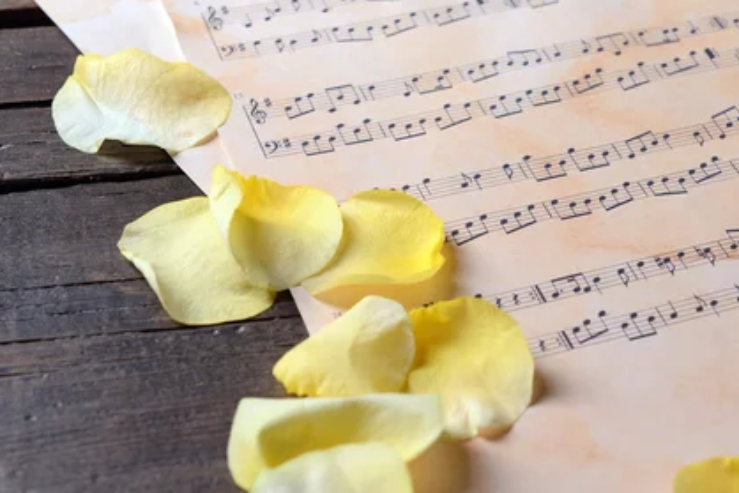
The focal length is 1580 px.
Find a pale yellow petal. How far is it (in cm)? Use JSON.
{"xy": [327, 428], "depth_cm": 38.0}
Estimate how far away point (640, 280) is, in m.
0.426
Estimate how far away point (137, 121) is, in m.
0.451
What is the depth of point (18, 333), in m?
0.405
